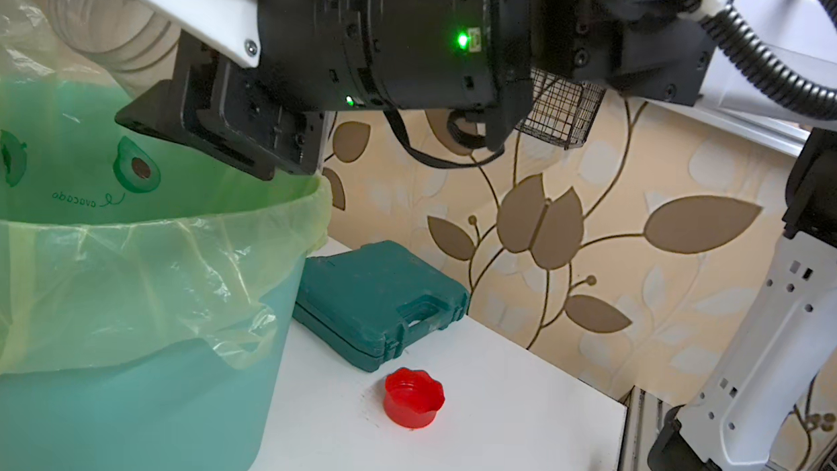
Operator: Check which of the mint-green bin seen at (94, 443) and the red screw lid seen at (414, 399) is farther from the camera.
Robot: Between the mint-green bin seen at (94, 443) and the red screw lid seen at (414, 399), the object deeper in the scene is the red screw lid.
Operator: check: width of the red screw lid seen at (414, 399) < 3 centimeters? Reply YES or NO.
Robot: NO
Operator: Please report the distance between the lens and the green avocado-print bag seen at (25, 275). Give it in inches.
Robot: Looking through the camera, the green avocado-print bag seen at (25, 275) is about 7.1 inches away.
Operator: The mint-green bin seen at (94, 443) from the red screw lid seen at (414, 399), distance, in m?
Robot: The Euclidean distance from the mint-green bin seen at (94, 443) to the red screw lid seen at (414, 399) measures 0.336 meters.
